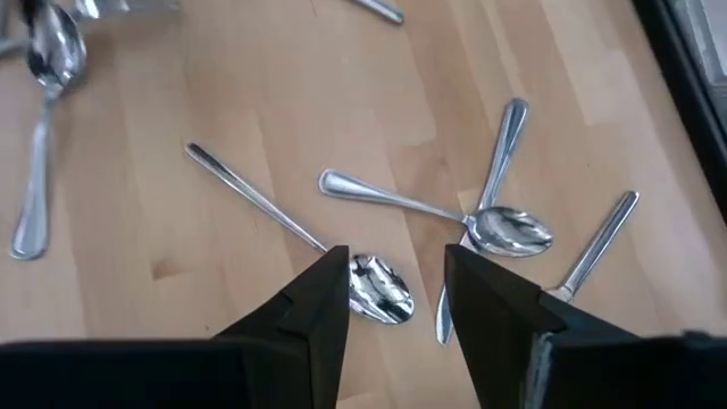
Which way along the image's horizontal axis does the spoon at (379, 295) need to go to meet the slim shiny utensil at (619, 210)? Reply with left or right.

Right

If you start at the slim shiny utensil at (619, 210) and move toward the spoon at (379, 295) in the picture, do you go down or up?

Down

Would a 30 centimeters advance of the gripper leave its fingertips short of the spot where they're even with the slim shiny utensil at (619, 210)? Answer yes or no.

No

